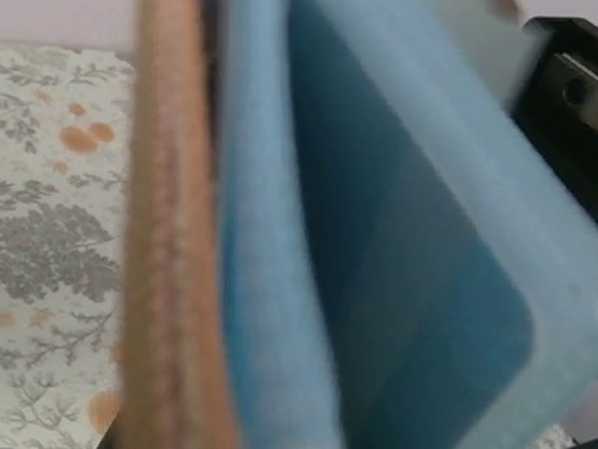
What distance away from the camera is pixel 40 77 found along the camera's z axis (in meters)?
0.712

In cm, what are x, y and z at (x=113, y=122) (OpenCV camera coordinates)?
(-20.3, -11.1, 73.3)

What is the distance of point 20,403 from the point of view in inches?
17.47

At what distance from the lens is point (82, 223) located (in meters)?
0.595

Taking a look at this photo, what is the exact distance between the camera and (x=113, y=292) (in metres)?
0.561

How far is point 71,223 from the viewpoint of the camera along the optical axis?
0.587 metres

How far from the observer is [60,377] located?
47.7 centimetres

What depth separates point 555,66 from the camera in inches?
6.53

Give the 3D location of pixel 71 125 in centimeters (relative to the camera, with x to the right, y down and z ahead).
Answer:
(-23.4, -10.1, 68.5)

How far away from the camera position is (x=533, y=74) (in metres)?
0.171

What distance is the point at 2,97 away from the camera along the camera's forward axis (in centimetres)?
65.1
